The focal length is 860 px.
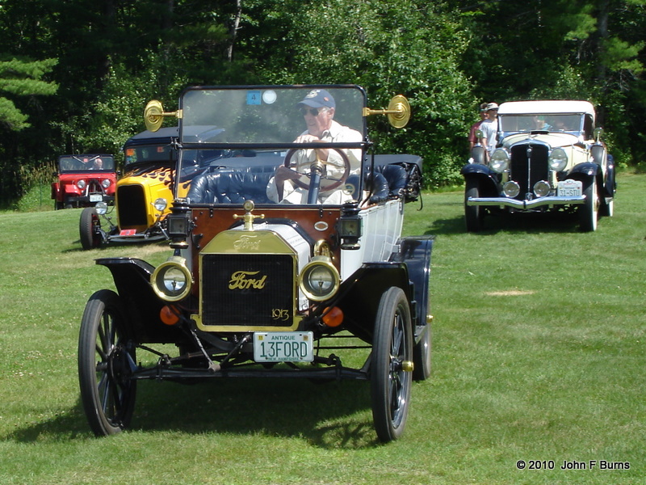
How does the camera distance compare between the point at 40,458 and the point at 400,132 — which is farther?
the point at 400,132

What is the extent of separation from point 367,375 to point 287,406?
101 cm

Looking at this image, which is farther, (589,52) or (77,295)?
(589,52)

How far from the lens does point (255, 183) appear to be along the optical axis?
5.50 meters

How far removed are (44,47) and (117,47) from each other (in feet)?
16.9

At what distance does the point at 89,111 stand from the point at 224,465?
30.8 metres

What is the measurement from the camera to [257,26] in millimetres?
33906

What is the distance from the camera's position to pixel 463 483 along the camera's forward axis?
409 cm

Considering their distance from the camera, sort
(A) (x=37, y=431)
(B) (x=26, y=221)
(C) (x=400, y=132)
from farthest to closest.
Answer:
(C) (x=400, y=132) > (B) (x=26, y=221) > (A) (x=37, y=431)

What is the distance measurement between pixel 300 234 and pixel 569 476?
6.48 feet

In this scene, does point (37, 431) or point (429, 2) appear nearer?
point (37, 431)

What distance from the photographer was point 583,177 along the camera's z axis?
13.3m

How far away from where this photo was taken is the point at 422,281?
19.9 feet

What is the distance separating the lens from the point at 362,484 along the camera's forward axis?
4098 mm

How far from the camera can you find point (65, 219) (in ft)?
62.3

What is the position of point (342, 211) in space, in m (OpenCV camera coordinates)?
(0.11, -0.18, 5.02)

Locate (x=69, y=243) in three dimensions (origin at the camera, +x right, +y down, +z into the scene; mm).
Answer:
(-4444, 21, 15125)

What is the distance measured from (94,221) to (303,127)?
9.45m

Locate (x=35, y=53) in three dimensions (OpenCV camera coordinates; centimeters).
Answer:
(-1175, -770, 3528)

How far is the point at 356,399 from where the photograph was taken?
222 inches

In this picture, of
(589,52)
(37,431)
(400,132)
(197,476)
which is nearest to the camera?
(197,476)

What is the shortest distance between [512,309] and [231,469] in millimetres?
4697

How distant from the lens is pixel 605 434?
4.75 meters
